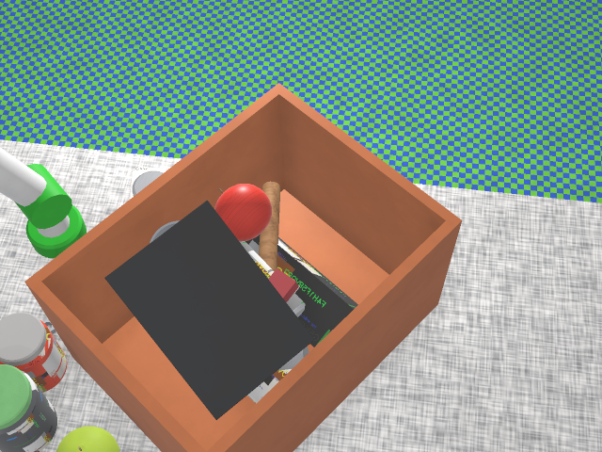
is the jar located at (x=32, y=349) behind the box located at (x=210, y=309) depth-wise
yep
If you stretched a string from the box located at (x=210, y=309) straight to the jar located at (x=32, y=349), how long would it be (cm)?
~29 cm
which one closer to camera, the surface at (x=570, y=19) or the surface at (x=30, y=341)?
the surface at (x=30, y=341)
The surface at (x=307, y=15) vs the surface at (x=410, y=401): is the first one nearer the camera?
nope
